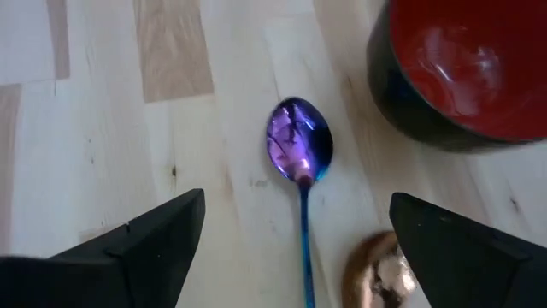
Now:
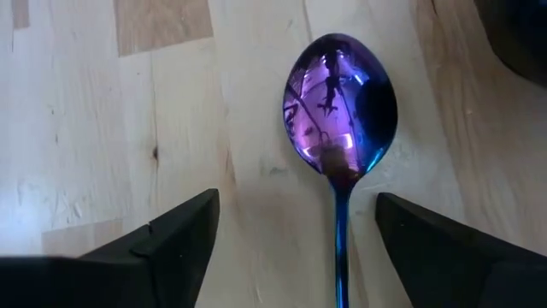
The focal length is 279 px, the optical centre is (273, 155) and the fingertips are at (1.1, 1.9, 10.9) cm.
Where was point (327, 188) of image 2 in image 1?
[295, 191]
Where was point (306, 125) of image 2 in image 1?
[278, 153]
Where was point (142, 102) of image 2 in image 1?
[163, 135]
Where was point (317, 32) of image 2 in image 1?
[283, 96]
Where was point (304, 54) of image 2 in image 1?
[276, 109]
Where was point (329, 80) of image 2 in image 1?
[290, 125]
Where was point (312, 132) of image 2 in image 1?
[282, 157]
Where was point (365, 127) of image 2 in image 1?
[315, 155]
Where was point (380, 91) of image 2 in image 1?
[322, 133]
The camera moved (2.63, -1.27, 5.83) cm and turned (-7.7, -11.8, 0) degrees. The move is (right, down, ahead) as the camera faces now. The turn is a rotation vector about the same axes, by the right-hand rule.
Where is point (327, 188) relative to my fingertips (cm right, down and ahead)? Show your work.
Same point in image 1: (295, 191)
Lens distortion: small
Corrected for the turn = (295, 191) rotated by (7.7, 11.8, 0) degrees = (354, 154)
Parallax in y = 154 - 188 = -34 px
Pixels from centre = 154 - 155 = -1 px
Depth = (focal length * move down - pixels from centre * move ahead) / parallax = (279 * (-1.27) - (-1) * 5.83) / (-34) = (-354.33 - (-5.83)) / (-34) = -348.5 / (-34) = 10.2 cm
Right of the camera = (x - centre x) * depth / focal length = (327 - 273) * 10.2 / 279 = 2.0 cm
Down from the camera = (y - centre y) * depth / focal length = (188 - 155) * 10.2 / 279 = 1.2 cm
Offset = (right, down, depth) - fingertips = (2.0, 1.2, 10.2) - (1.1, 1.9, 10.9) = (0.9, -0.7, -0.7) cm
Is that point where the fingertips would close? yes
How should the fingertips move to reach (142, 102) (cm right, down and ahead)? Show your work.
Same point in image 1: (163, 135)
Lens distortion: small
Corrected for the turn = (163, 135) rotated by (7.7, 11.8, 0) degrees = (224, 99)
Parallax in x = 224 - 142 = 82 px
Pixels from centre = 224 - 273 = -49 px
Depth = (focal length * move right - pixels from centre * move ahead) / parallax = (279 * 2.63 - (-49) * 5.83) / 82 = (733.77 - (-285.67)) / 82 = 1019.44 / 82 = 12.4 cm
Right of the camera = (x - centre x) * depth / focal length = (142 - 273) * 12.4 / 279 = -5.8 cm
Down from the camera = (y - centre y) * depth / focal length = (102 - 155) * 12.4 / 279 = -2.4 cm
Offset = (right, down, depth) - fingertips = (-5.8, -2.4, 12.4) - (1.1, 1.9, 10.9) = (-6.9, -4.3, 1.5) cm
Is that point where the fingertips would close? no
